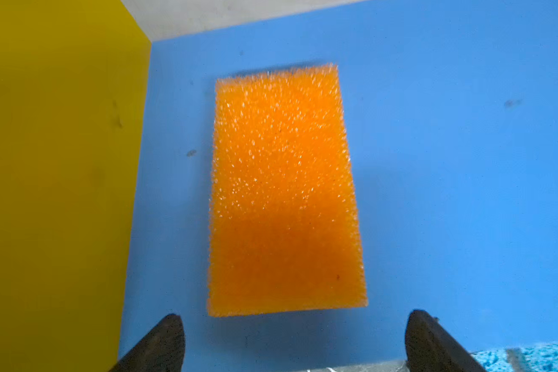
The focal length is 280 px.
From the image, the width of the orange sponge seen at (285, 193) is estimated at 70 mm.
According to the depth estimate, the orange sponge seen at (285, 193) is 138 mm from the camera.
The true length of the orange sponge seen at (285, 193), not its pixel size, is 116 mm.
